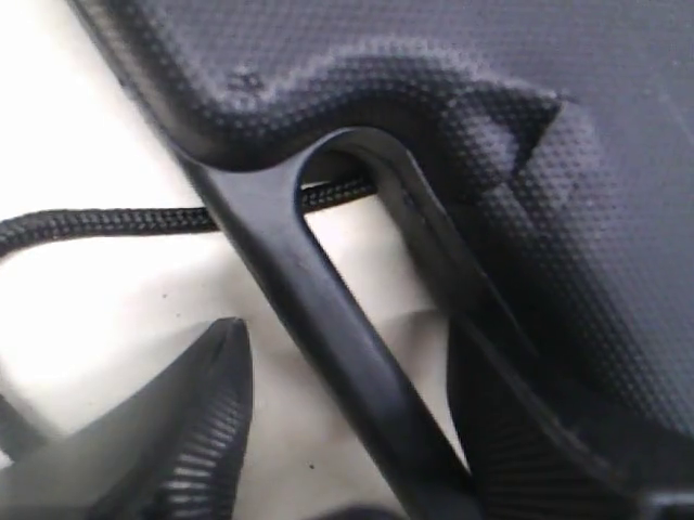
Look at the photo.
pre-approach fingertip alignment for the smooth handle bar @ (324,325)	0.5 cm to the left and 2.4 cm up
